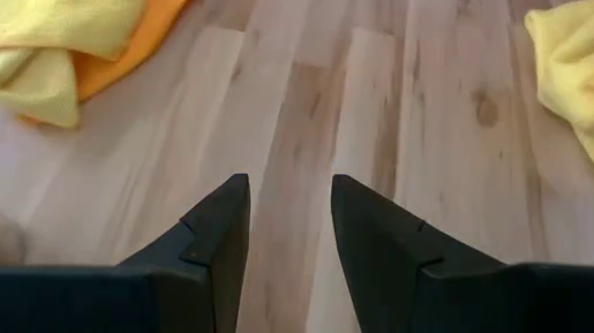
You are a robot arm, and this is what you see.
**To move the orange cloth near [98, 72] off the picture by the shortest route, should it be slid left or right?**
left

**To move the orange cloth near [98, 72] away from the middle of the image, do I slide it left or right?**
left

